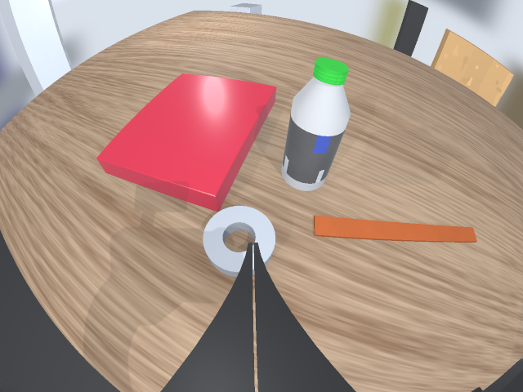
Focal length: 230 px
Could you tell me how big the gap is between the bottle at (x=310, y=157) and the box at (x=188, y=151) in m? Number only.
0.049
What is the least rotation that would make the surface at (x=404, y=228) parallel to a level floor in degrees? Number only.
0
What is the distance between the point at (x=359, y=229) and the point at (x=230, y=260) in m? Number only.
0.147
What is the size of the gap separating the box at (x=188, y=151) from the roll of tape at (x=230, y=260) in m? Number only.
0.010
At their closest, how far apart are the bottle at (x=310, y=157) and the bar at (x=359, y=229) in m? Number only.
0.036
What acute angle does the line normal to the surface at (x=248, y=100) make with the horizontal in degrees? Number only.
90
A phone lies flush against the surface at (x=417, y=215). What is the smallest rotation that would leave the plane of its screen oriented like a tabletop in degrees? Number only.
0
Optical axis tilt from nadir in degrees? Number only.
34
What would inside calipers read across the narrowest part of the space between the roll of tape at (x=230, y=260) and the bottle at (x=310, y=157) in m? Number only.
0.061
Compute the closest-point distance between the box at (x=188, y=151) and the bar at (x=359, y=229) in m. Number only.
0.103
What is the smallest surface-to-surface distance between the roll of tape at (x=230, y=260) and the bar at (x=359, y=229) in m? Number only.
0.045
